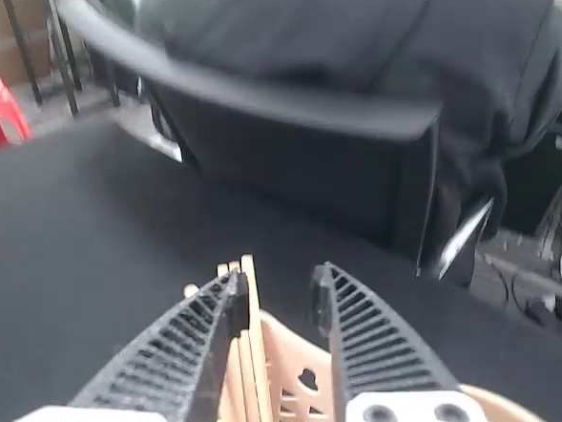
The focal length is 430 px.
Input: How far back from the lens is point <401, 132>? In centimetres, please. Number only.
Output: 27.4
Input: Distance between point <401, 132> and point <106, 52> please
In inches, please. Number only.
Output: 9.8
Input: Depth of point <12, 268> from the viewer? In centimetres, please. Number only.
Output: 37.8
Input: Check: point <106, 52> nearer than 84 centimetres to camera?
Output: yes
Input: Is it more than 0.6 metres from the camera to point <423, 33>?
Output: no
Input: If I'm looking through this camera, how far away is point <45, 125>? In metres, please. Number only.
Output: 1.038
